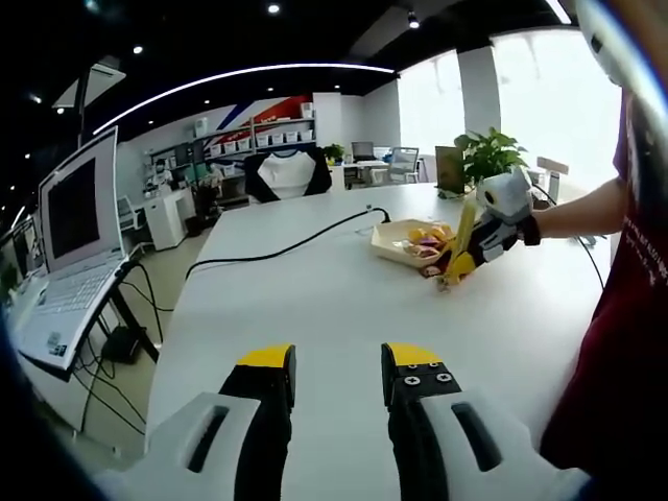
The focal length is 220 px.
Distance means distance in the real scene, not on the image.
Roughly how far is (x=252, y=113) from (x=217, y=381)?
5324 mm

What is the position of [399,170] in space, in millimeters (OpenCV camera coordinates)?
(774, -1021, 2697)

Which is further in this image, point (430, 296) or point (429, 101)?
point (429, 101)

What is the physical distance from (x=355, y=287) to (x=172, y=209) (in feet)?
10.746

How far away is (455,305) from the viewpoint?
0.980 ft

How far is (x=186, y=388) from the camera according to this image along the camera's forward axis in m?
0.176

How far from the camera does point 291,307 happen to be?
328mm

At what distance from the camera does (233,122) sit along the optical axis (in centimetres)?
395.8

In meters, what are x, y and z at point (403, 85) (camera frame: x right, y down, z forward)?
(1.179, -3.054, 3.158)

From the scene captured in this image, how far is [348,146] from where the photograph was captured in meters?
4.677

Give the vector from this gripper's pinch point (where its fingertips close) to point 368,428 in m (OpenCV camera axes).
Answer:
(0.029, 0.118, 0.029)

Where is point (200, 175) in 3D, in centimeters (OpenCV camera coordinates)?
(-232.1, -120.3, 298.0)

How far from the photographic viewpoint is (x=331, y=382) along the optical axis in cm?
20.6

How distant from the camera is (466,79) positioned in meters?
1.874

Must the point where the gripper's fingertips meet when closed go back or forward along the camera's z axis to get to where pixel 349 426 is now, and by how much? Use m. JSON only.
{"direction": "forward", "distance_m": 0.033}

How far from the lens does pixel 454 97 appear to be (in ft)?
7.424

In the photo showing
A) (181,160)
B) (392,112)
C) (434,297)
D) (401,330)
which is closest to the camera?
(401,330)

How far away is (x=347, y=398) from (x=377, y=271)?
0.830 ft

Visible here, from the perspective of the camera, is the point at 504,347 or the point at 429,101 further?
the point at 429,101

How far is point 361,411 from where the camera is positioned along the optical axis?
6.73 inches

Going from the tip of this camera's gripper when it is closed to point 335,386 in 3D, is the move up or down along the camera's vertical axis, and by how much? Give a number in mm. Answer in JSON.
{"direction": "down", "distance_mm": 97}

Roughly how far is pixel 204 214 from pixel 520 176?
13.263ft

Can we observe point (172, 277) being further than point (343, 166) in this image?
No

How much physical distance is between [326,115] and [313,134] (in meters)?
0.547

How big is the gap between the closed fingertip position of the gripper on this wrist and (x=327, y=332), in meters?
0.166

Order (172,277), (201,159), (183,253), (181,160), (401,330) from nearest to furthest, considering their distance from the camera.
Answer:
(401,330)
(172,277)
(183,253)
(181,160)
(201,159)

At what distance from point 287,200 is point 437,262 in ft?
2.668
